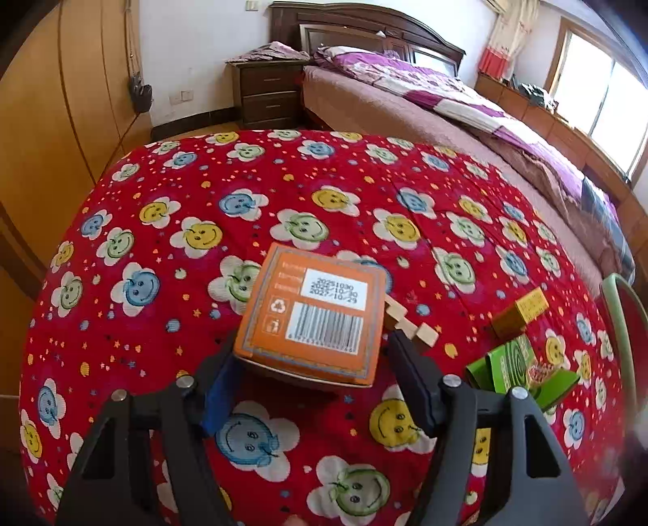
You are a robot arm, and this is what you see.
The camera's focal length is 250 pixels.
Query: How far away from the viewer does the green carton @ column 523, row 368 sit, in centimeters? Answer in JSON.
Result: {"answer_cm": 10.9}
Query: Depth reading at the yellow box @ column 523, row 312, in centimeters? Answer in JSON.
Result: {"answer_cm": 11.1}
Query: Depth to the orange box @ column 312, row 312, please. (Unit: centimeters) Answer in JSON.
Result: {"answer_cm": 9.1}
Query: does the camera sit more than 34 centimeters from the red smiley-cloth table @ column 162, row 194
Answer in JSON.
Result: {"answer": false}
